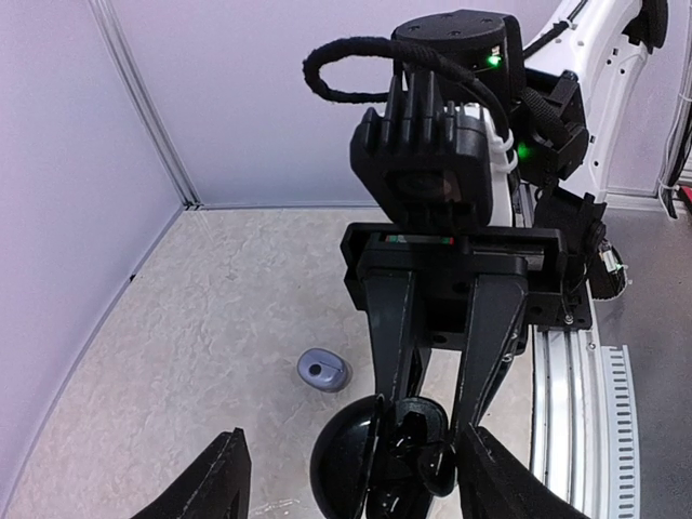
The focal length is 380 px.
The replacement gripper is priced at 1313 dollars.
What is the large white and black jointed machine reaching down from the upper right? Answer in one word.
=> Robot
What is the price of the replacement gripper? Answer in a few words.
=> 1313 dollars
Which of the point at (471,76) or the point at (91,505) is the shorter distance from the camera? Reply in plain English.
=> The point at (471,76) is the nearer one.
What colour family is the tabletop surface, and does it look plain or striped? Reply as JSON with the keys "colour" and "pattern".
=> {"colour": "beige", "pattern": "plain"}
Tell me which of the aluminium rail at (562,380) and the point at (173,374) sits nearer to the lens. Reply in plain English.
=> The closer one is the aluminium rail at (562,380).
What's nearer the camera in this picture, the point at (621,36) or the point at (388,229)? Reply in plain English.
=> Should be the point at (388,229).
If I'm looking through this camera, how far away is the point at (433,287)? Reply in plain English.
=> It's about 153 mm away.
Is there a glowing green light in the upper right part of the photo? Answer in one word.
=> Yes
